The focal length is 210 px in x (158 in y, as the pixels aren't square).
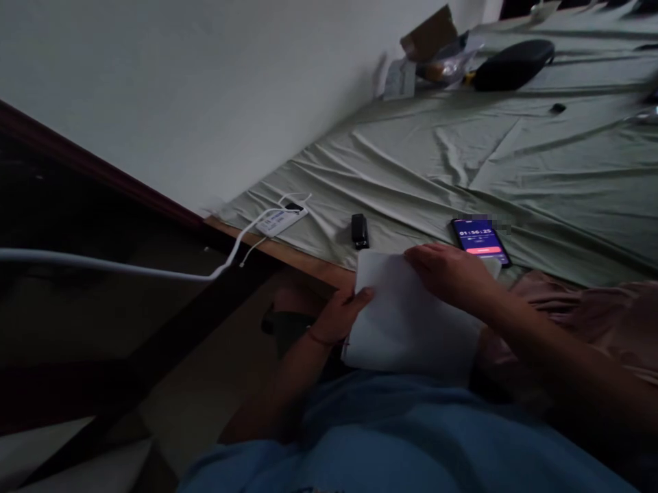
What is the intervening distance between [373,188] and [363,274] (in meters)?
0.417

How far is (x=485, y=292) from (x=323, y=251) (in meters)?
0.374

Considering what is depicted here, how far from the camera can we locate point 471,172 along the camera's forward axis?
1.801ft

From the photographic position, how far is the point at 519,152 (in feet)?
1.759

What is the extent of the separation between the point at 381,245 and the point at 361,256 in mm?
197

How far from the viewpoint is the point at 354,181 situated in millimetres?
663

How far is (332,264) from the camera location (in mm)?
502

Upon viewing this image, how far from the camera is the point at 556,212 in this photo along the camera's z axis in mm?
397

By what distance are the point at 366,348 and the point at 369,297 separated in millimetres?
147

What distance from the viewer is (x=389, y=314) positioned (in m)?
0.335

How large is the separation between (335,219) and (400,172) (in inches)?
11.14

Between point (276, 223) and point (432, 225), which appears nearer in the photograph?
point (432, 225)

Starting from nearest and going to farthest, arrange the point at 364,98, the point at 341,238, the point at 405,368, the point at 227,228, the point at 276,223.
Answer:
the point at 405,368 → the point at 341,238 → the point at 276,223 → the point at 227,228 → the point at 364,98

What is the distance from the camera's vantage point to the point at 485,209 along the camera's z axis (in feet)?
1.498

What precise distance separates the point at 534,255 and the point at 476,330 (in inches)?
9.19

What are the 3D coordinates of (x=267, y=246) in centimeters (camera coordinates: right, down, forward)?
(-16.6, -0.1, 61.9)

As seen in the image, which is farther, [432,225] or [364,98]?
[364,98]

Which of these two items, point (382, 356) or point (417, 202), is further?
point (417, 202)

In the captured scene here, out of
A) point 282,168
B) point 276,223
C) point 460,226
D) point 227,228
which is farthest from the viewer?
point 282,168

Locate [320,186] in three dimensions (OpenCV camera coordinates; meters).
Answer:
(-0.026, -0.254, 0.703)

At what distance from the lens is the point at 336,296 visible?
0.341m

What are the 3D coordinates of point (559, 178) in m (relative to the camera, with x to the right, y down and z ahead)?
(0.559, -0.220, 0.454)

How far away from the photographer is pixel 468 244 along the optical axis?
0.423m
